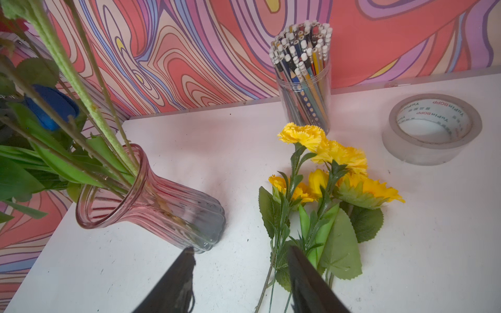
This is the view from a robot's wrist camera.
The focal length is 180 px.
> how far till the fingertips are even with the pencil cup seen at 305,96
9.1 in.
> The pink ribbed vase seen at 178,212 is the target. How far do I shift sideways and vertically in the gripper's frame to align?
3.9 in left, then 4.0 in down.
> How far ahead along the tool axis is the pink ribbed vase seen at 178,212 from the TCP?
5.5 in.
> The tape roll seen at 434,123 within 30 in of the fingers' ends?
Yes.
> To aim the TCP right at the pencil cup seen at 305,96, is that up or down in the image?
Up.
